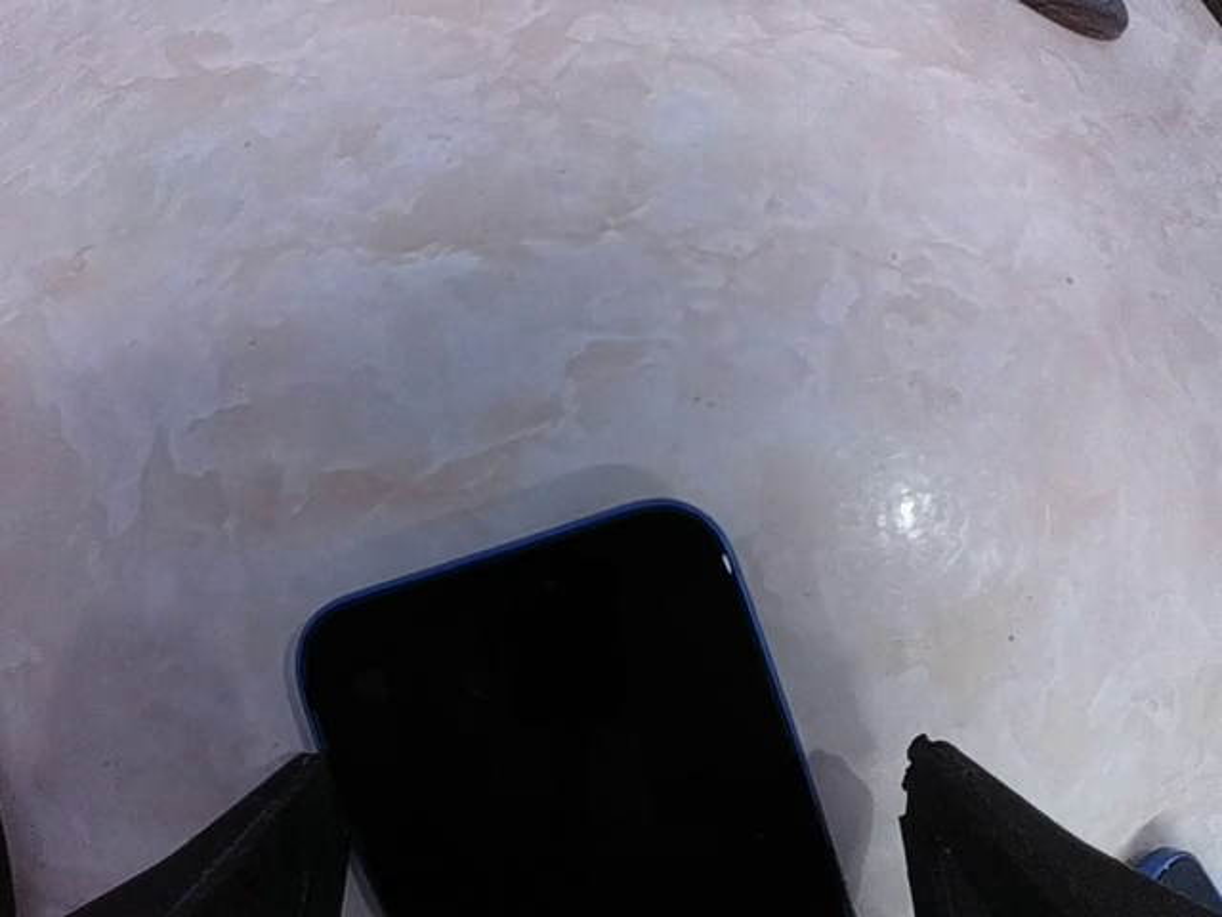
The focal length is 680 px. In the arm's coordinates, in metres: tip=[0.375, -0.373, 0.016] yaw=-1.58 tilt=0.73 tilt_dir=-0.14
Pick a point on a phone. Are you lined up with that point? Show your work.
Phone: pixel (548, 717)
Going straight down, the gripper lands at: (619, 790)
Error right in the image ≈ -0.010 m
Error up in the image ≈ 0.012 m
Image right, in the arm's axes = (cos(yaw), sin(yaw)) = (cos(-1.58), sin(-1.58)) = (-0.009, -1.000)
Image up, in the arm's axes = (-sin(yaw), cos(yaw)) = (1.000, -0.009)
Move = error right · image right + error up · image up = -0.010 · (-0.009, -1.000) + 0.012 · (1.000, -0.009) = (0.012, 0.010) m
Goal = tip + move = (0.375, -0.373) + (0.012, 0.010) = (0.387, -0.363) m
Distance to move = √(0.012² + 0.010²) = 0.016 m
Lined up (within 0.02 m)? 0.016 < 0.02, so yes
